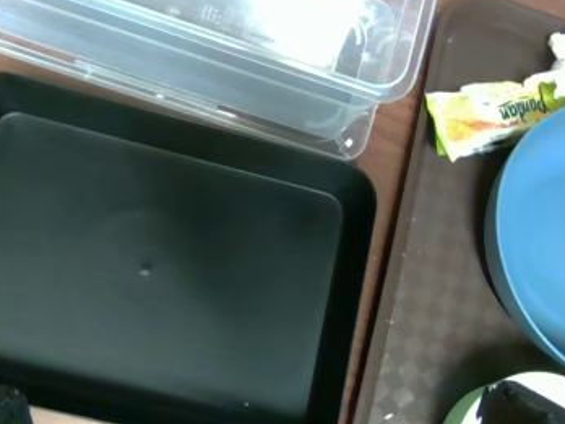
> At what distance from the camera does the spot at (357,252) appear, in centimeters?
approximately 35.9cm
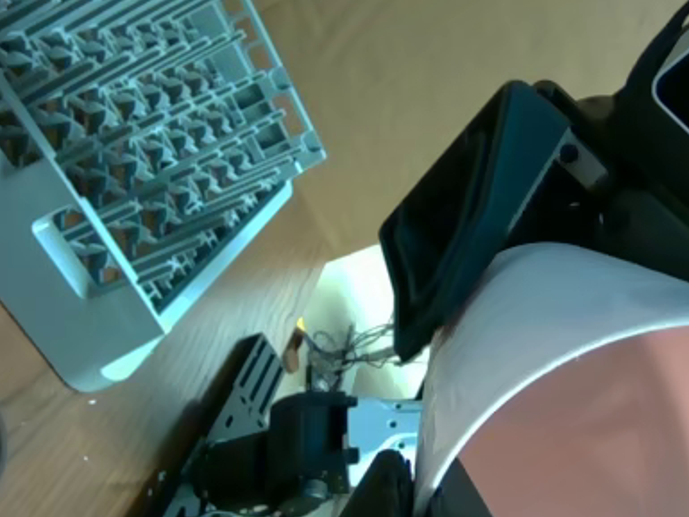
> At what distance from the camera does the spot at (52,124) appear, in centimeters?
approximately 52.5cm
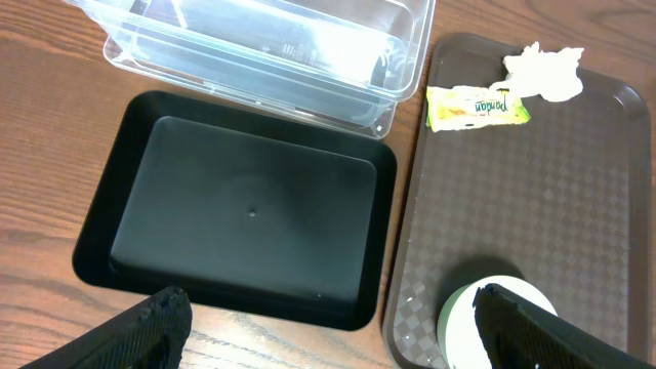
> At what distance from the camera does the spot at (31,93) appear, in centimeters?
approximately 34.3cm
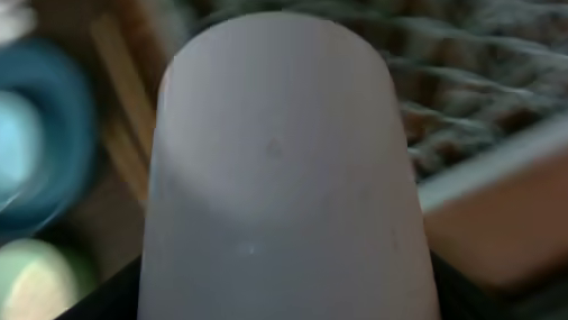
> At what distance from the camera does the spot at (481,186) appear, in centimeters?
approximately 31.1cm
